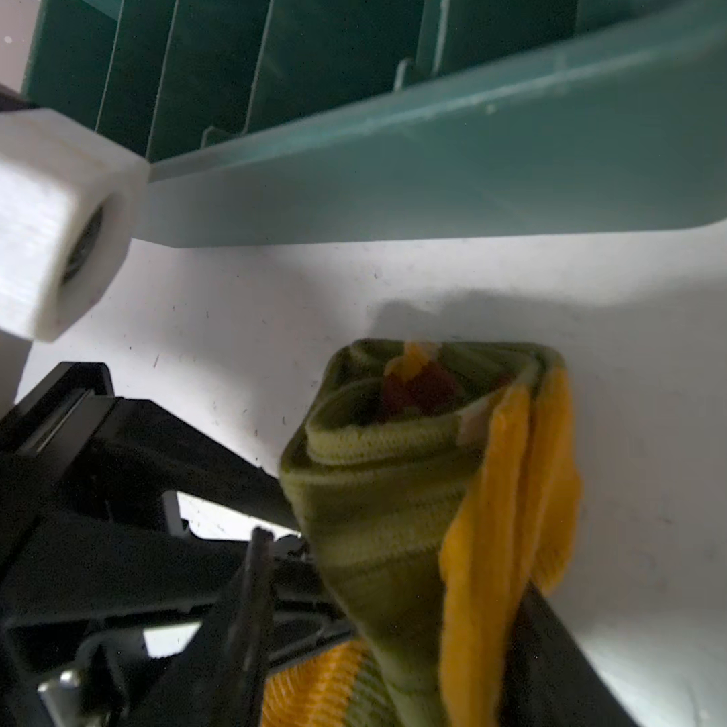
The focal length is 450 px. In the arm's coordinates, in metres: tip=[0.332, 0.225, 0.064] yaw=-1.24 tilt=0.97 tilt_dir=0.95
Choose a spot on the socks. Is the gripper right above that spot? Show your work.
Socks: at (385, 501)
Spot straight below the gripper: (375, 575)
Offset right in the picture: about 0.003 m
Offset up in the picture: about 0.014 m
Picture right, in the arm's axes = (cos(yaw), sin(yaw)) = (cos(-1.24), sin(-1.24)) = (0.325, -0.946)
Picture up, in the arm's axes = (-sin(yaw), cos(yaw)) = (0.946, 0.325)
Move = offset right * picture right + offset up * picture up = 0.003 * (0.325, -0.946) + 0.014 * (0.946, 0.325) = (0.014, 0.002) m
Goal = tip + move = (0.332, 0.225) + (0.014, 0.002) = (0.346, 0.227) m
Length of the move = sqrt(0.014^2 + 0.002^2) = 0.014 m
Lined up (within 0.02 m)? 0.014 < 0.02, so yes
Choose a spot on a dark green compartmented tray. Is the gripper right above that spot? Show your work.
Dark green compartmented tray: at (433, 152)
Spot straight below the gripper: (375, 575)
Offset right in the picture: about 0.033 m
Offset up in the picture: about 0.068 m
Picture right, in the arm's axes = (cos(yaw), sin(yaw)) = (cos(-1.24), sin(-1.24)) = (0.325, -0.946)
Picture up, in the arm's axes = (-sin(yaw), cos(yaw)) = (0.946, 0.325)
Move = offset right * picture right + offset up * picture up = 0.033 * (0.325, -0.946) + 0.068 * (0.946, 0.325) = (0.075, -0.009) m
Goal = tip + move = (0.332, 0.225) + (0.075, -0.009) = (0.407, 0.216) m
Length of the move = sqrt(0.075^2 + (-0.009)^2) = 0.076 m
Lined up (within 0.02 m)? 0.076 >= 0.02, so no
